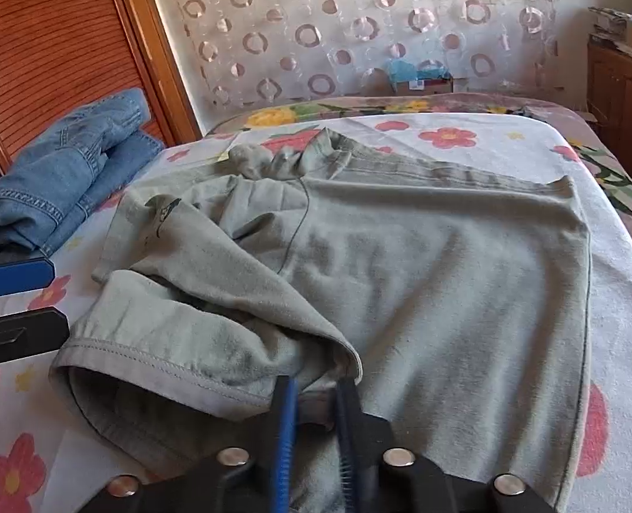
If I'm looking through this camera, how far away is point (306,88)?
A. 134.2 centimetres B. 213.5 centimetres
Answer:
B
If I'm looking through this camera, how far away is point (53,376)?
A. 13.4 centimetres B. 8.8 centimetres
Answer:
A
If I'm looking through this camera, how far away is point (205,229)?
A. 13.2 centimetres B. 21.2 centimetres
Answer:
B
